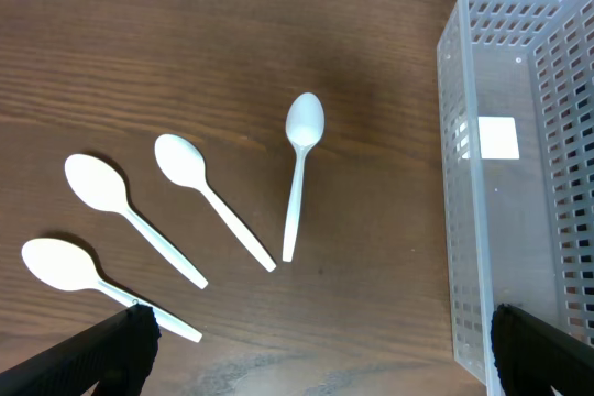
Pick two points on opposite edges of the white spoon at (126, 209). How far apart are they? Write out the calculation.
Actual size ≈ 15.9 cm
Edges: (67, 158), (197, 270)
Apparent size = √((197 - 67)² + (270 - 158)²) = 172 px
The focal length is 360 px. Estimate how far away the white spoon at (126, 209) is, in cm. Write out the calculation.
Depth = focal length × actual size / apparent size = 360 × 15.9 / 172 = 33.3 cm
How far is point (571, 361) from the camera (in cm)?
6.5
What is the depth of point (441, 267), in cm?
33.3
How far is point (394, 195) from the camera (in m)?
0.345
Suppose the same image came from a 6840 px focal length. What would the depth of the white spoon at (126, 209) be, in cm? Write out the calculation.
Depth = focal length × actual size / apparent size = 6840 × 15.9 / 172 = 632.3 cm
